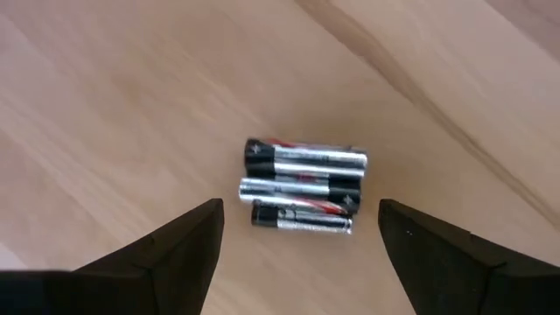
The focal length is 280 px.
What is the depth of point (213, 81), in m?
0.13
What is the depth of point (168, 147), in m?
0.13
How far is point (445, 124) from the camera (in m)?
0.12
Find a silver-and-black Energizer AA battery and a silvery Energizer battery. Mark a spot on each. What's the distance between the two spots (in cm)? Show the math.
Silver-and-black Energizer AA battery: at (275, 157), depth ≈ 11.3 cm
Silvery Energizer battery: at (275, 217), depth ≈ 11.6 cm
Offset across the image ≈ 2.5 cm
Depth offset = 11.6 - 11.3 = 0.3 cm
Distance = sqrt(offset across the image^2 + depth offset^2) = sqrt(2.5^2 + 0.3^2) = 2.5 cm
